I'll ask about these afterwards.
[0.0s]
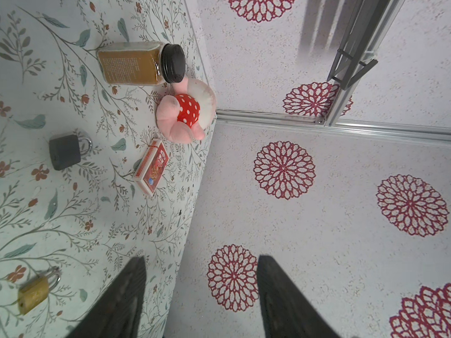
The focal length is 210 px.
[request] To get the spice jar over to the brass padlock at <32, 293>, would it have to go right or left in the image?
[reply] left
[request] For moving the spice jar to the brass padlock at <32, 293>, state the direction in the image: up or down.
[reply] down
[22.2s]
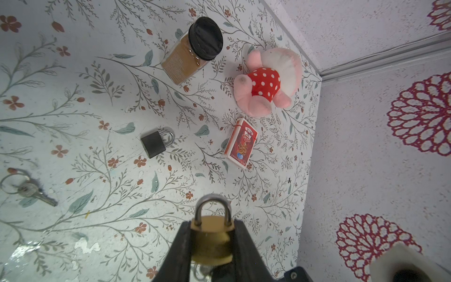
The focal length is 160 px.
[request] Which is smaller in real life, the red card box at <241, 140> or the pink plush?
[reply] red card box
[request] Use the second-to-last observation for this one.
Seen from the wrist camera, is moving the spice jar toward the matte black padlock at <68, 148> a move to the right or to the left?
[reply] left
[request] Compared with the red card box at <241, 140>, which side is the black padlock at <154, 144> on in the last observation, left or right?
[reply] left
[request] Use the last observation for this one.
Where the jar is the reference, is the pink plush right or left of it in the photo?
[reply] right
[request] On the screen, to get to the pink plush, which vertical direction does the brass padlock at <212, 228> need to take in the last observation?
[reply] up
